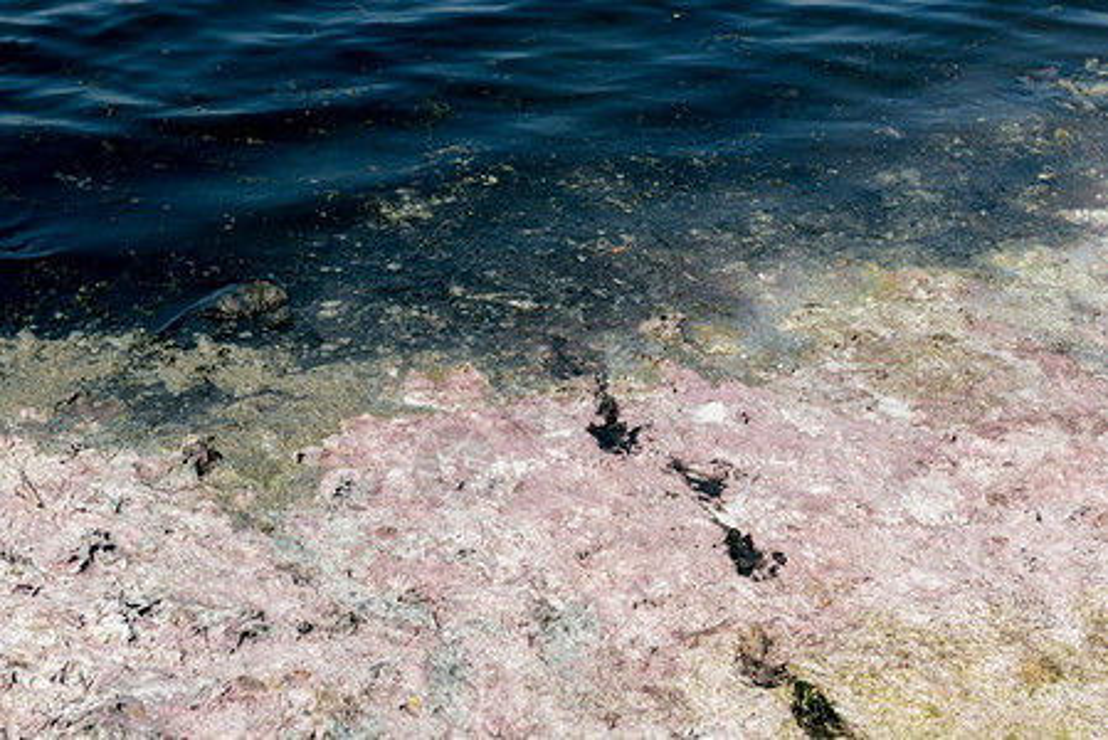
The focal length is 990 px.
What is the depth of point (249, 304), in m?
3.348
